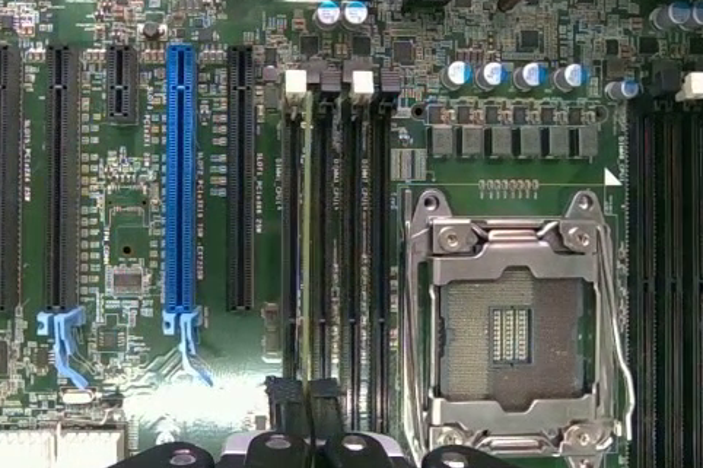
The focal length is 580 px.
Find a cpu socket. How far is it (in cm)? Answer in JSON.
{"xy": [512, 352], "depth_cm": 20.2}
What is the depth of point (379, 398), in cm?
20.1
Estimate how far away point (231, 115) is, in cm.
20.1
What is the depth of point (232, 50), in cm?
19.9
